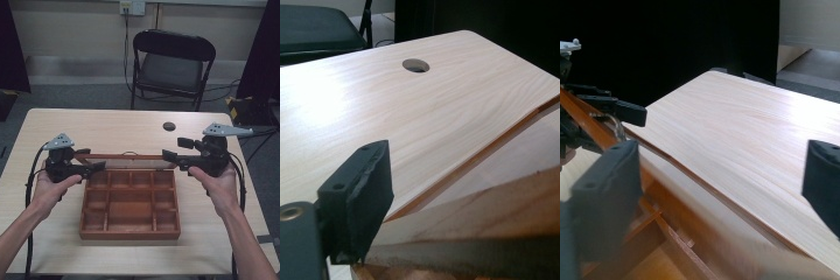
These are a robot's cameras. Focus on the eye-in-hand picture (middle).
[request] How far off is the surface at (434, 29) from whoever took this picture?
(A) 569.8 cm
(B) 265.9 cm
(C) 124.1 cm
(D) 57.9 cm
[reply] C
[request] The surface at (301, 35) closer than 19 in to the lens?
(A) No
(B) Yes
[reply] A
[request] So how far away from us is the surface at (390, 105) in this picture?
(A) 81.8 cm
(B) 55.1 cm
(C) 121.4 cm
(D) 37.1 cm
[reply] D
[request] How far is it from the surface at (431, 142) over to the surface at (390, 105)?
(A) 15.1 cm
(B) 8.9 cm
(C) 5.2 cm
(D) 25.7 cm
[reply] B
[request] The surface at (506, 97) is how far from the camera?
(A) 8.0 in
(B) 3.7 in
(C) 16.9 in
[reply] C
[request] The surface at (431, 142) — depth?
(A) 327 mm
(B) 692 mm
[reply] A
